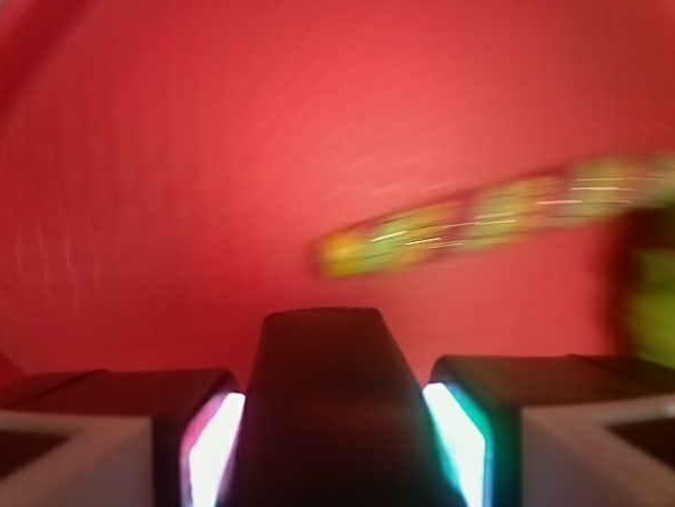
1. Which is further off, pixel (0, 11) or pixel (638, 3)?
pixel (638, 3)
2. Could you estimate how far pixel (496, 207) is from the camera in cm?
11.9 cm
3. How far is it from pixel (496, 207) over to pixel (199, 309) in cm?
9.9 cm
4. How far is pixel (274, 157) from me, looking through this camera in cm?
11.0 cm
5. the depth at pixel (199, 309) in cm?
11.2 cm
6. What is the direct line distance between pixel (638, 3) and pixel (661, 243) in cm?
8.7 cm
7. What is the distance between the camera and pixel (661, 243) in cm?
10.6 cm
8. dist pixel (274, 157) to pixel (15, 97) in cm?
7.9 cm
